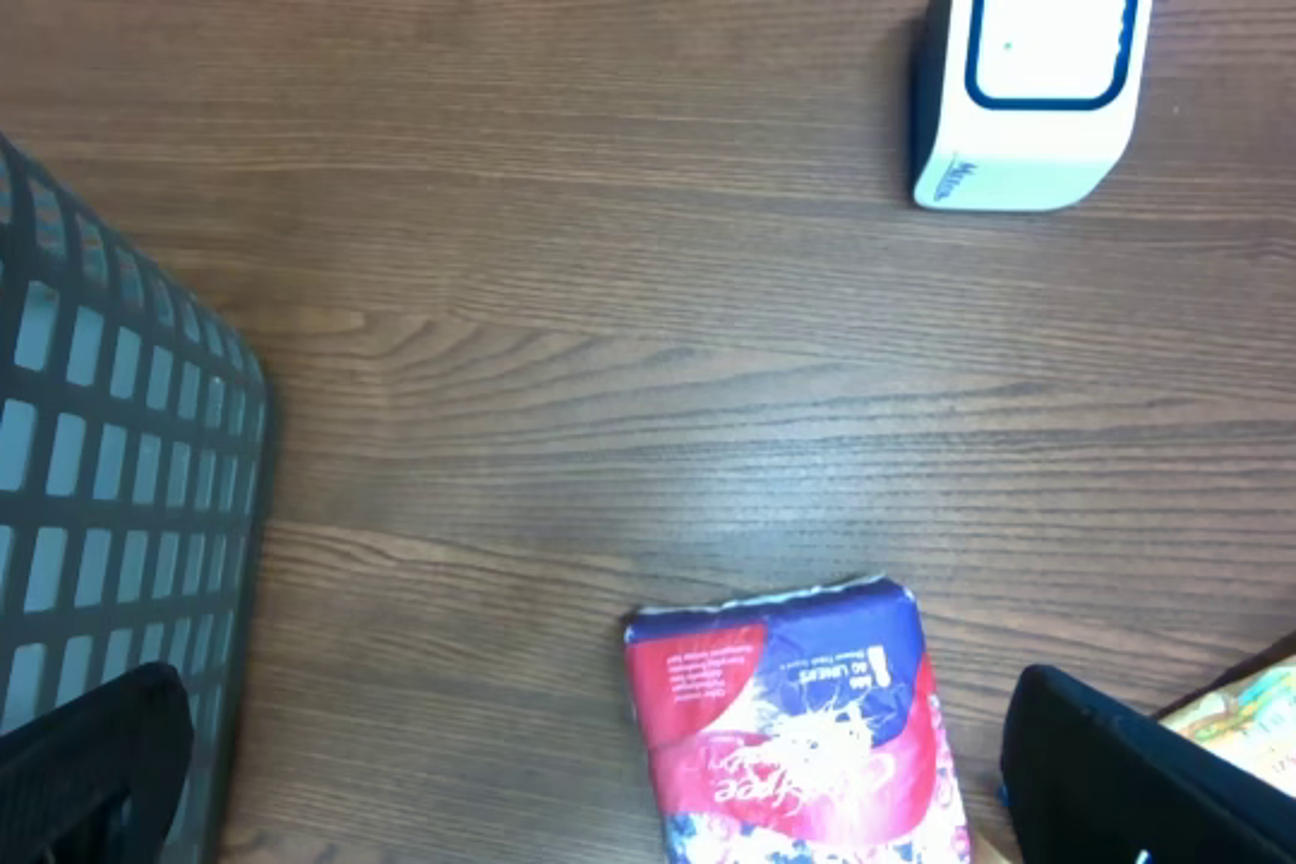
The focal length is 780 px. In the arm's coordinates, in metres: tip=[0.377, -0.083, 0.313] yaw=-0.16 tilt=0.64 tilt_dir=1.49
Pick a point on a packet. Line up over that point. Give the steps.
Packet: pixel (786, 699)
Spot straight below the gripper: (616, 605)
Offset right in the image ≈ 0.076 m
Offset up in the image ≈ -0.038 m
Image right, in the arm's axes = (cos(yaw), sin(yaw)) = (cos(-0.16), sin(-0.16)) = (0.987, -0.159)
Image up, in the arm's axes = (-sin(yaw), cos(yaw)) = (0.159, 0.987)
Move = offset right × image right + offset up × image up = 0.076 × (0.987, -0.159) + (-0.038) × (0.159, 0.987) = (0.069, -0.050) m
New position = tip + move = (0.377, -0.083) + (0.069, -0.050) = (0.446, -0.133) m
Distance to move = √(0.069² + (-0.050)²) = 0.085 m
Lined up to begin with (within 0.02 m)? 0.085 ≥ 0.02, so no
